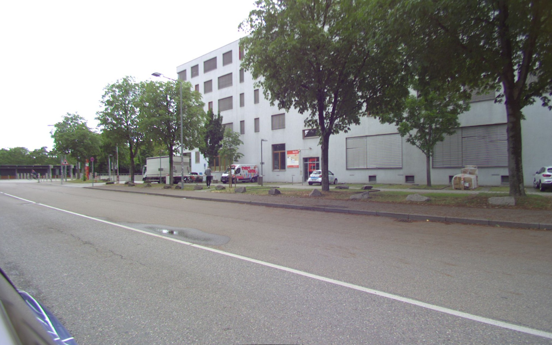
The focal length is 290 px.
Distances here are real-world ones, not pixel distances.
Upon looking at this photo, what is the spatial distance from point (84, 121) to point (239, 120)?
27766 millimetres

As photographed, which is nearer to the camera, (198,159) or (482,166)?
(482,166)

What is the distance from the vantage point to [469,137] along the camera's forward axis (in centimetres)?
2435

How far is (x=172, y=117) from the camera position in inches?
955

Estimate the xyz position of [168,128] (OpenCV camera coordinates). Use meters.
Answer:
(-8.97, -3.63, 24.97)

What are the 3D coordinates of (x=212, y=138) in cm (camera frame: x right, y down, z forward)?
(-825, -449, 3985)

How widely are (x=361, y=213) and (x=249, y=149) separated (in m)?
31.9

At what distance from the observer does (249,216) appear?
963 centimetres

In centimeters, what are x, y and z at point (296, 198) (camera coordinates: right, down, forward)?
(125, 132, 1428)

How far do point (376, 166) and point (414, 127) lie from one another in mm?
7741

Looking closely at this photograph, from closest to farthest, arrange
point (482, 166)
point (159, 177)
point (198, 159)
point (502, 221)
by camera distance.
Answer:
point (502, 221) < point (482, 166) < point (159, 177) < point (198, 159)

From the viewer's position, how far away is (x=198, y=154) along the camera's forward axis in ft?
160

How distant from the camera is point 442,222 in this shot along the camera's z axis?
8.09 meters

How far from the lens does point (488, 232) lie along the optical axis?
6.68 meters

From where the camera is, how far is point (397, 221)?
843 cm

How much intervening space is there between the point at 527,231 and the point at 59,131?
55706 millimetres

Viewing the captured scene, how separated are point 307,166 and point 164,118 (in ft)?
67.3

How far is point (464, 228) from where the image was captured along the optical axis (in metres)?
7.04

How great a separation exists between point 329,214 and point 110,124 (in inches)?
1092

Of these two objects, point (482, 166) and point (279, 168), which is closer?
point (482, 166)

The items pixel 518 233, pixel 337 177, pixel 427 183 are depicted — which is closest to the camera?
pixel 518 233

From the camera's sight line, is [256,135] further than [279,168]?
Yes

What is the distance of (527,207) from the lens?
900 centimetres
